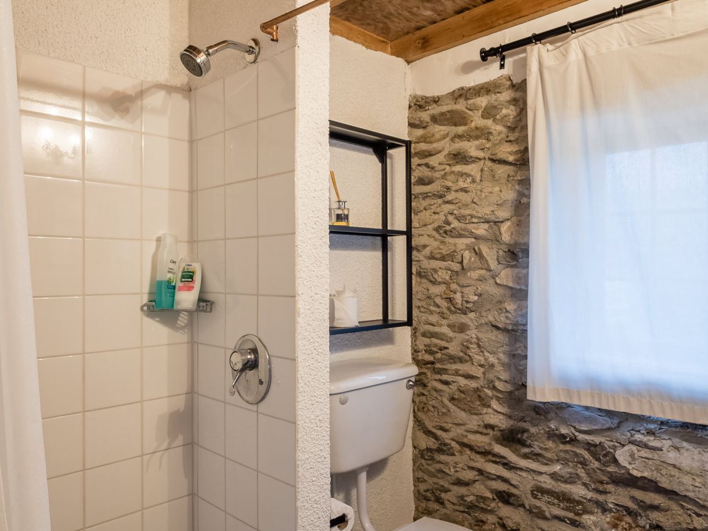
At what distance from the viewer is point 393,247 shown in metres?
2.24

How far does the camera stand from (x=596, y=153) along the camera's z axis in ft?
5.41

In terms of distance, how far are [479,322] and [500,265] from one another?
0.24 meters

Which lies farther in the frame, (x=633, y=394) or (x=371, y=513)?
(x=371, y=513)

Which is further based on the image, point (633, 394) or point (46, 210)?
point (633, 394)

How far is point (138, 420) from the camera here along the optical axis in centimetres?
147

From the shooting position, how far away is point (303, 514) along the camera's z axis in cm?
125

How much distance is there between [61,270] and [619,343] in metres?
1.66

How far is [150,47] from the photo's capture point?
1.51 meters

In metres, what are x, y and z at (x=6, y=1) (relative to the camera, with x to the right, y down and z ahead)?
(-0.40, -0.30, 0.58)

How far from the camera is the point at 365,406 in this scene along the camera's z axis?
71.1 inches

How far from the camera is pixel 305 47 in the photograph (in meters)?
1.26

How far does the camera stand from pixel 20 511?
1.92ft

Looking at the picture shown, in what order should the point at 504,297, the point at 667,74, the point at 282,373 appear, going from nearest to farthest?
the point at 282,373
the point at 667,74
the point at 504,297

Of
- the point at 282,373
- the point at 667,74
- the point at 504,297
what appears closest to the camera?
the point at 282,373

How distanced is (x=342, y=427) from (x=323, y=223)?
0.81m

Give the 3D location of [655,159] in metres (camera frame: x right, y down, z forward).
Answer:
(0.93, -0.33, 1.54)

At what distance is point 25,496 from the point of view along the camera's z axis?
59 cm

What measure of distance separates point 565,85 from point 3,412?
1.77 m

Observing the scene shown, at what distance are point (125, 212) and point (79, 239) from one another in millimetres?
144

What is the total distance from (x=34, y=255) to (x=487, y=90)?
5.48ft

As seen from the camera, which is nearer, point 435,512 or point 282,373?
point 282,373

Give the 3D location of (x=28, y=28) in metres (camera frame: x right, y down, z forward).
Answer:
(-0.84, -0.61, 1.31)
